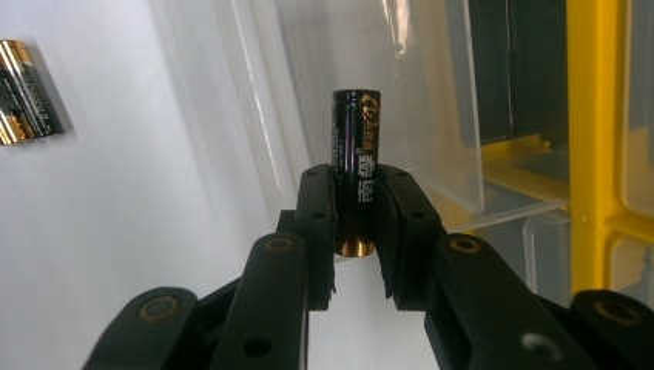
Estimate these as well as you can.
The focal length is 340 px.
(1) width of the battery at (355, 108)?
Solution: 0.5 inches.
(2) Estimate the actual length of the battery at (355, 108).
a) 2.0 inches b) 3.5 inches
Solution: a
(3) depth from camera for the battery at (355, 108)
a) 3.7 inches b) 1.9 inches
Solution: a
